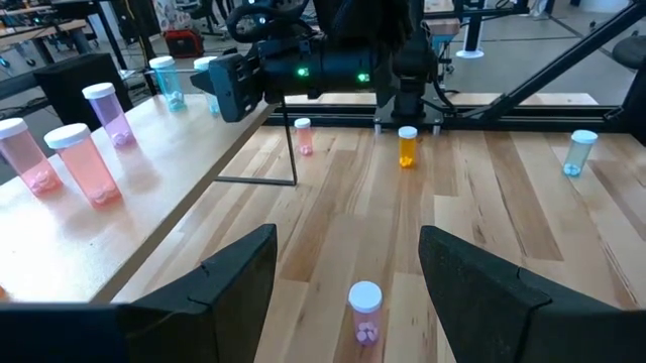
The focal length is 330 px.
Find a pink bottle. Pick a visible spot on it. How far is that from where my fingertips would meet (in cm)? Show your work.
Where the fingertips would meet: at (355, 241), depth ≈ 11.0 cm
Pink bottle: at (364, 313), depth ≈ 26.6 cm
Forward = object depth - fingertip depth = 26.6 - 11.0 = 15.6 cm
Right of the fingertips ≈ 2.2 cm
Down from the fingertips ≈ 8.6 cm
Total distance = √(forward² + right² + down²) = √(15.6² + 2.2² + 8.6²) = 17.9 cm
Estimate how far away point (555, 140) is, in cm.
54.0
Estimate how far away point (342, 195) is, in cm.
48.2
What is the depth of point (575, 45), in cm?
49.0
